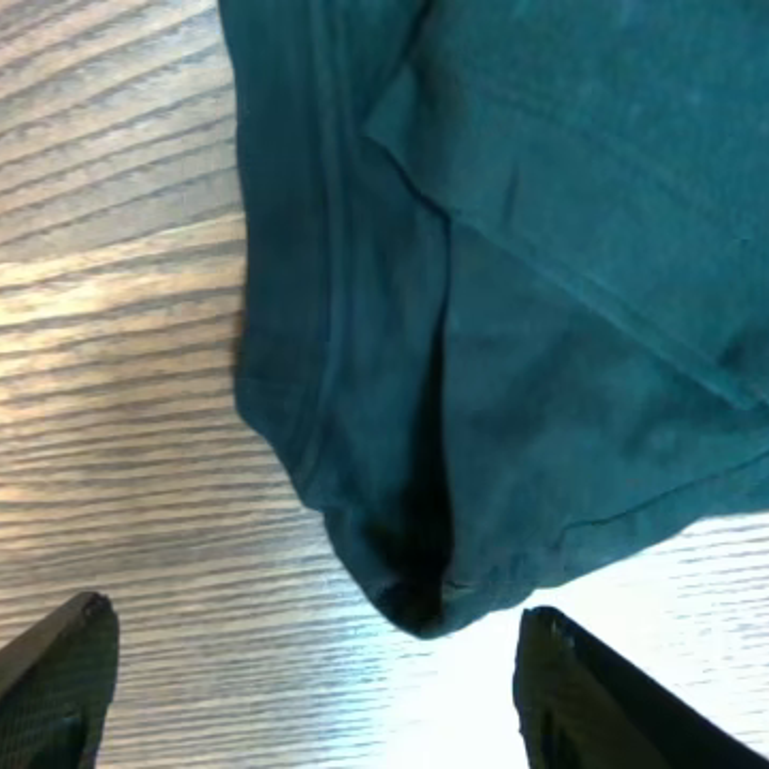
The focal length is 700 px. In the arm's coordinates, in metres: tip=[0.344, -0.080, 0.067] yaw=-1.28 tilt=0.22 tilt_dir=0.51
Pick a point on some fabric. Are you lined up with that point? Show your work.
Fabric: at (624, 212)
Spot straight below the gripper: (331, 456)
Gap right in the image ≈ 0.063 m
Gap up in the image ≈ 0.056 m
Image right, in the arm's axes = (cos(yaw), sin(yaw)) = (cos(-1.28), sin(-1.28)) = (0.287, -0.958)
Image up, in the arm's axes = (-sin(yaw), cos(yaw)) = (0.958, 0.287)
Move = gap right × image right + gap up × image up = 0.063 × (0.287, -0.958) + 0.056 × (0.958, 0.287) = (0.072, -0.044) m
Target = tip + move = (0.344, -0.080) + (0.072, -0.044) = (0.416, -0.124) m
Distance to move = √(0.072² + (-0.044)²) = 0.084 m
Lined up (within 0.02 m)? 0.084 ≥ 0.02, so no
